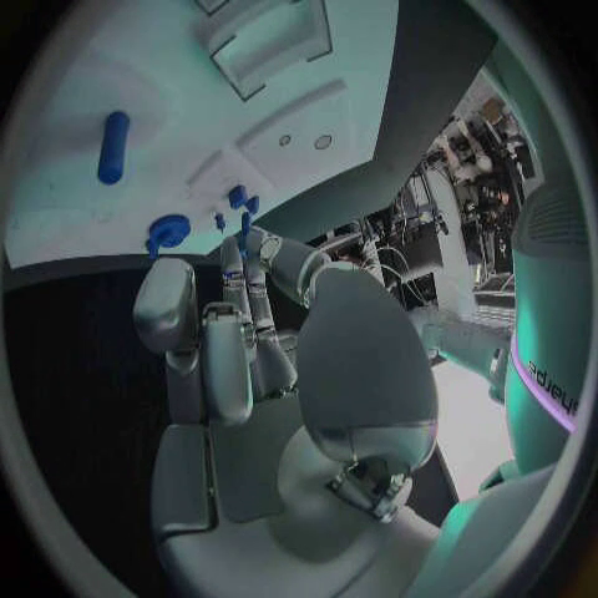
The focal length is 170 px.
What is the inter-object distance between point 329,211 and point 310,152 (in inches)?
10.35

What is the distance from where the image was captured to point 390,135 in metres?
0.182

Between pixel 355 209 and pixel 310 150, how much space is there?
37.4 cm

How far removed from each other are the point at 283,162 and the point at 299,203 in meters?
0.152

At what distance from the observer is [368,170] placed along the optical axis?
0.273m

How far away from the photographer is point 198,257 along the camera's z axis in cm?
36.7

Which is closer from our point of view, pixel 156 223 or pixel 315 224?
pixel 156 223

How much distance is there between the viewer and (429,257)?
3.862 feet

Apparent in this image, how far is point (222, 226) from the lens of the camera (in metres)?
0.222

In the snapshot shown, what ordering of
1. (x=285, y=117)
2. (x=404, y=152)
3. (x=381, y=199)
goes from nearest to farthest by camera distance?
(x=285, y=117) < (x=404, y=152) < (x=381, y=199)

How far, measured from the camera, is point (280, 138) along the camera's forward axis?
142 mm

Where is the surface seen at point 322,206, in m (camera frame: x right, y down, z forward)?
(0.068, -0.178, 0.379)

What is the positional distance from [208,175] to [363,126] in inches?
7.48

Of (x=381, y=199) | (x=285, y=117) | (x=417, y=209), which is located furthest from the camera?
(x=417, y=209)

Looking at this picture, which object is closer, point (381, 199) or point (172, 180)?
point (172, 180)

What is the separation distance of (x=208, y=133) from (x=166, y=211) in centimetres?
10.7

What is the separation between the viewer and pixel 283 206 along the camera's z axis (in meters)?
0.312

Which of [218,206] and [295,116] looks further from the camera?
[218,206]

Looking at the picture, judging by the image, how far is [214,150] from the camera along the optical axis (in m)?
0.126

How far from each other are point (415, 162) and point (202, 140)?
40.4 cm

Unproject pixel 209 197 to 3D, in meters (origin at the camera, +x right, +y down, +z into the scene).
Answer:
(-0.109, -0.104, 0.186)

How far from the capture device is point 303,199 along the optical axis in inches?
12.59

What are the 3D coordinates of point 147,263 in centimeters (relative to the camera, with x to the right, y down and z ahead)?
(-28.8, -5.4, 25.2)
